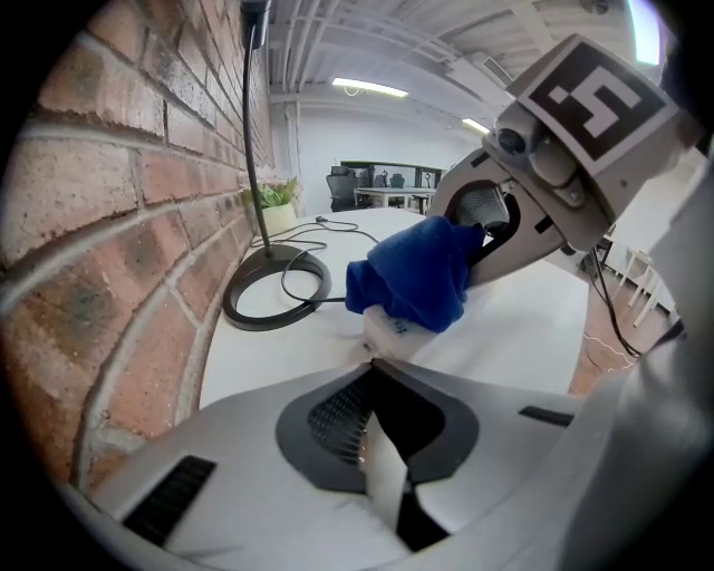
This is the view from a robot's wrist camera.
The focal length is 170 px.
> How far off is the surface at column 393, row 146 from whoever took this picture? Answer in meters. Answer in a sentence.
I'd say 3.264 meters.
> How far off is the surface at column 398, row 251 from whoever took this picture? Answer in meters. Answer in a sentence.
I'd say 0.100 meters.
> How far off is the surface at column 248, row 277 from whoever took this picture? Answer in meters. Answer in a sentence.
I'd say 0.215 meters.
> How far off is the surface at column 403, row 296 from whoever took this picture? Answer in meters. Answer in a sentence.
I'd say 0.100 meters.
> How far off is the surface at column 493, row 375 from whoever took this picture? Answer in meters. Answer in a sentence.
I'd say 0.107 meters.
